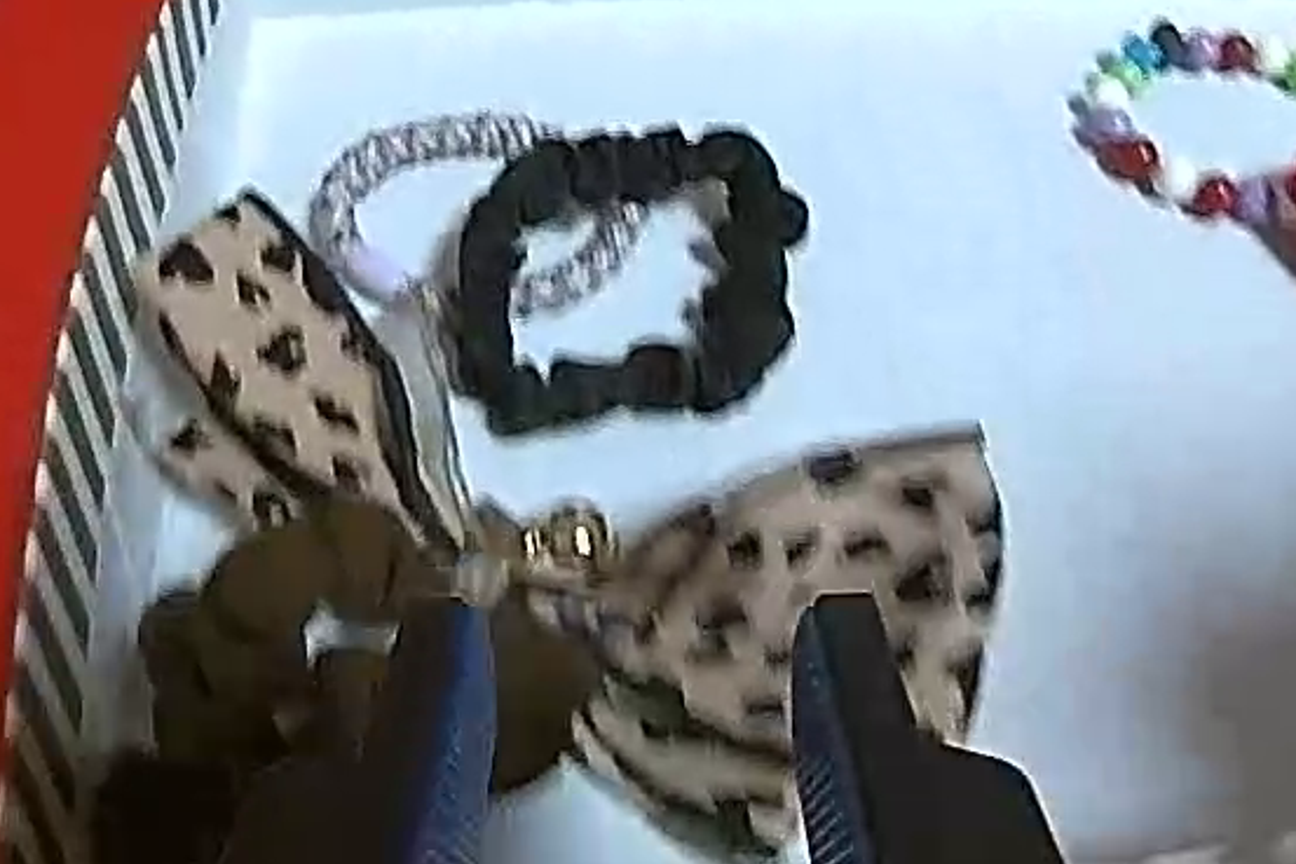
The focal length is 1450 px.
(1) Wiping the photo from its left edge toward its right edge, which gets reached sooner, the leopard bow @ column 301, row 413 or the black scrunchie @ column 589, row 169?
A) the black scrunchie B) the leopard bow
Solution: B) the leopard bow
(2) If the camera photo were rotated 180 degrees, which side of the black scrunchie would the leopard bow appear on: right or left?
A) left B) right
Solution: B) right
